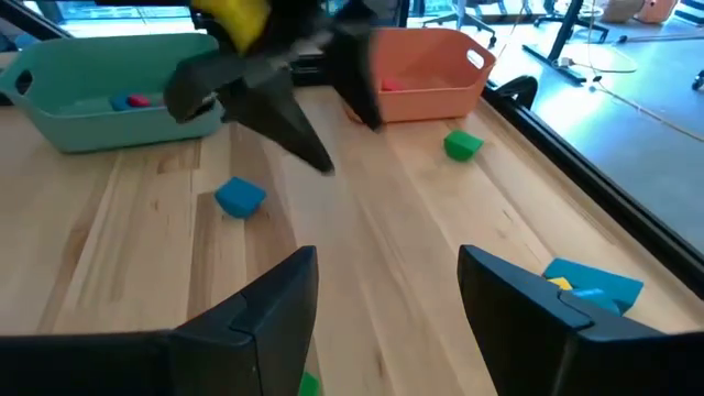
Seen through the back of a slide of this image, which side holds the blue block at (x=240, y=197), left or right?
Right.
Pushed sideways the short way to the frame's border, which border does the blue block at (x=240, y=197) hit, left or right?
Left.
